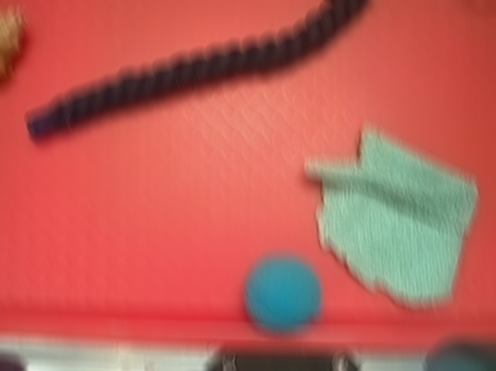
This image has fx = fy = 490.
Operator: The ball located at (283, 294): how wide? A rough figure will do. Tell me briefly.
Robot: Around 40 mm across.
